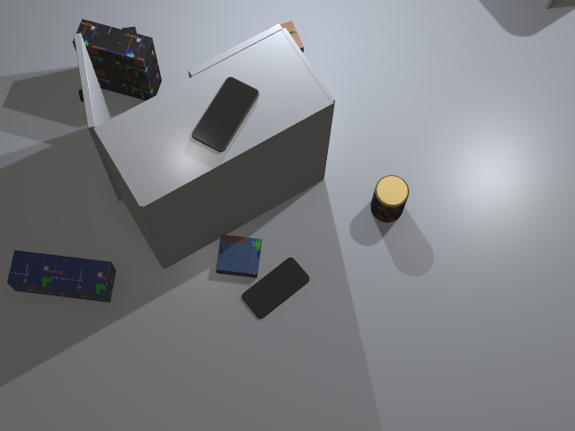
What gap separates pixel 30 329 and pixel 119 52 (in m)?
0.628

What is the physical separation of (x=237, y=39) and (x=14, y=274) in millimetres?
767

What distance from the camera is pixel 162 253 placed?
6.708 feet

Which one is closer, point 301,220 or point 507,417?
point 507,417

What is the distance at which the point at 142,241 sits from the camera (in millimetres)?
2164

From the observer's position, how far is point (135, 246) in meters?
2.159

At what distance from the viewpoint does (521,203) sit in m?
2.209

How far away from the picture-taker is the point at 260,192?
2.058m

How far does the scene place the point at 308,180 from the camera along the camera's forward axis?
7.093 ft

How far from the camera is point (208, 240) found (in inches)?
84.19

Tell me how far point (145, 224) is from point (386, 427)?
66.4 cm

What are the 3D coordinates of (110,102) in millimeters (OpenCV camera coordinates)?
(-415, -264, 2276)

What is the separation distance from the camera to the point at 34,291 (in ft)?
6.892

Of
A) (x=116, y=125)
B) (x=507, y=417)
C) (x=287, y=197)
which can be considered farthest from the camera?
(x=287, y=197)

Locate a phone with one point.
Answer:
(225, 114)

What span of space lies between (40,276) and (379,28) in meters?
0.990

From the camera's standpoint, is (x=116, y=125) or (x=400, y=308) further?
(x=400, y=308)

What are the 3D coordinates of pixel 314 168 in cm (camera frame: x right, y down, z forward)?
(6.0, -10.3, 211.7)
